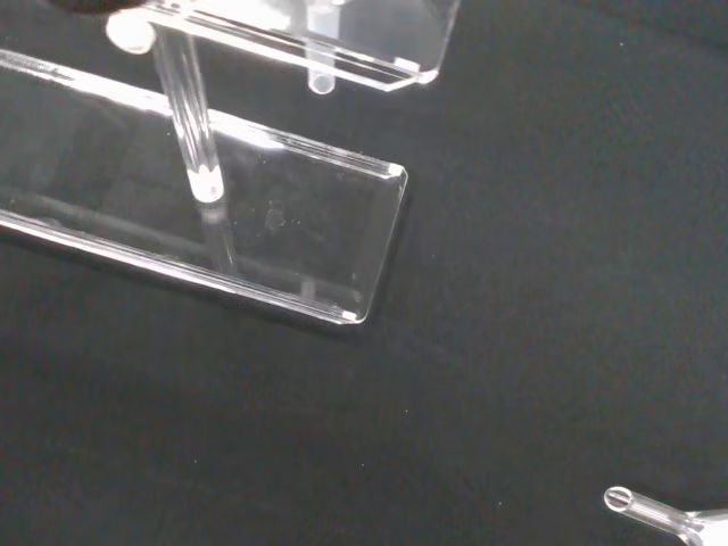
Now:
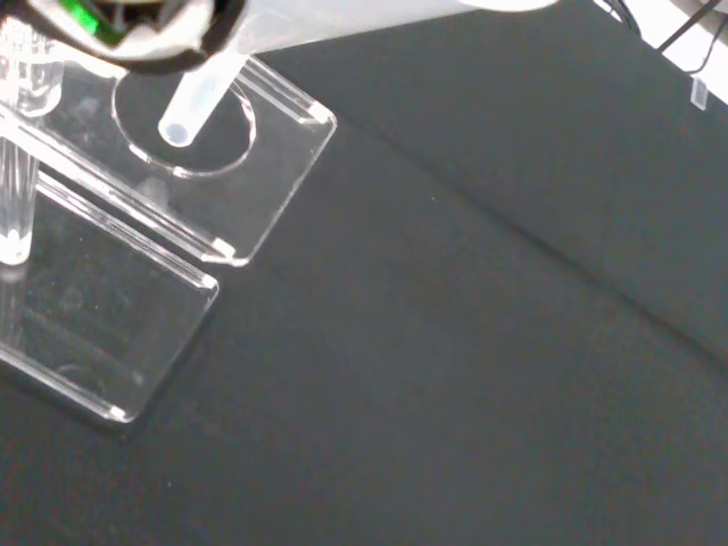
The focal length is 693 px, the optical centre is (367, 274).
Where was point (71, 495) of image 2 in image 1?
[329, 400]
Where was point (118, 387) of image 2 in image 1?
[343, 292]
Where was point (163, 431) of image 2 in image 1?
[396, 324]
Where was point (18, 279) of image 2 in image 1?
[221, 214]
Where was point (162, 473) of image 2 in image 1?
[407, 364]
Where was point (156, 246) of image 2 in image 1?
[335, 149]
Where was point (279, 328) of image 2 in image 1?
[481, 196]
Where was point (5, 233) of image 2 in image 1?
[195, 171]
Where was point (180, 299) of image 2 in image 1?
[373, 194]
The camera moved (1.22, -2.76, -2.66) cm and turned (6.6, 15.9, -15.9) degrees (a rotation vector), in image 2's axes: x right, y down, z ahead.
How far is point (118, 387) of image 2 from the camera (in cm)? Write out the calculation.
Match in image 1: (343, 292)
Lens distortion: small
Corrected for the turn = (343, 292) rotated by (-6.6, -15.9, 15.9) degrees = (129, 339)
Disparity in y = 339 − 387 = -48 px
Pixels from centre = 339 − 274 = 65 px
Depth = (focal length × move down − pixels from centre × move ahead) / disparity = (693 × (-2.76) − 65 × (-2.66)) / (-48) = (-1912.68 − (-172.9)) / (-48) = -1739.78 / (-48) = 36.2 cm
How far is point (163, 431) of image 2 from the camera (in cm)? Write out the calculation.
Match in image 1: (396, 324)
Lens distortion: small
Corrected for the turn = (396, 324) rotated by (-6.6, -15.9, 15.9) degrees = (175, 386)
Disparity in y = 386 − 431 = -45 px
Pixels from centre = 386 − 274 = 112 px
Depth = (focal length × move down − pixels from centre × move ahead) / disparity = (693 × (-2.76) − 112 × (-2.66)) / (-45) = (-1912.68 − (-297.92)) / (-45) = -1614.76 / (-45) = 35.9 cm
